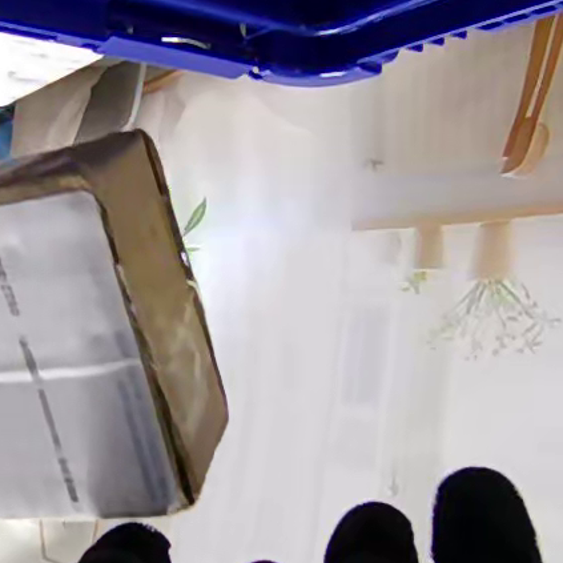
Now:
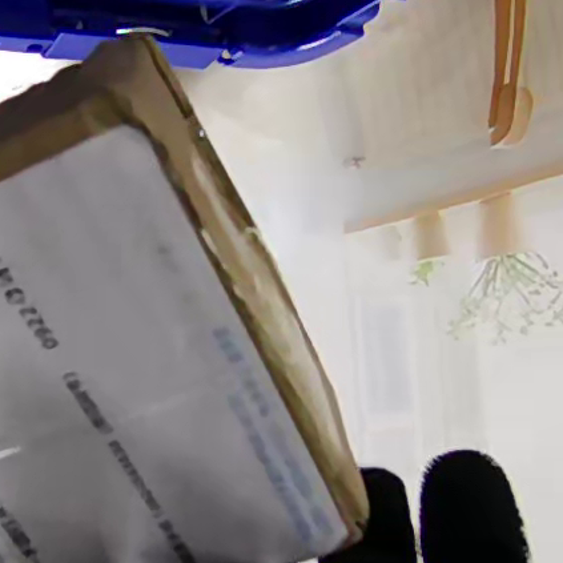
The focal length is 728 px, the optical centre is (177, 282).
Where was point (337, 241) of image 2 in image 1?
[342, 236]
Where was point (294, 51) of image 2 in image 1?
[317, 76]
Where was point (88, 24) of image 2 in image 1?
[138, 30]
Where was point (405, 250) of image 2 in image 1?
[403, 257]
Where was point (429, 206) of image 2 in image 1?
[434, 220]
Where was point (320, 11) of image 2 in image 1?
[345, 46]
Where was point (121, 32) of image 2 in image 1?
[165, 40]
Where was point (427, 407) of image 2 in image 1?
[394, 406]
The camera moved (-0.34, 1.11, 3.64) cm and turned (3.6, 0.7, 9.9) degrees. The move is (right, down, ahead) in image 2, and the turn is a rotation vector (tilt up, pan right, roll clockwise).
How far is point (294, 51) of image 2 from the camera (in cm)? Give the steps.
Match in image 1: (317, 76)
Lens distortion: small
Corrected for the turn = (317, 76) rotated by (-3.6, -0.7, -9.9) degrees = (273, 105)
Shift in y = 105 - 51 = 54 px
Pixels from centre = 105 - 282 = -177 px
Depth = (focal length · move down - pixels from centre · move ahead) / shift = (728 · 1.11 - (-177) · 3.64) / 54 = (808.08 - (-644.28)) / 54 = 1452.36 / 54 = 26.9 cm
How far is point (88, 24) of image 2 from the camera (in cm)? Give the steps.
Match in image 1: (138, 30)
Lens distortion: small
Corrected for the turn = (138, 30) rotated by (-3.6, -0.7, -9.9) degrees = (92, 91)
Shift in y = 91 - 24 = 67 px
Pixels from centre = 91 - 282 = -191 px
Depth = (focal length · move down - pixels from centre · move ahead) / shift = (728 · 1.11 - (-191) · 3.64) / 67 = (808.08 - (-695.24)) / 67 = 1503.32 / 67 = 22.4 cm
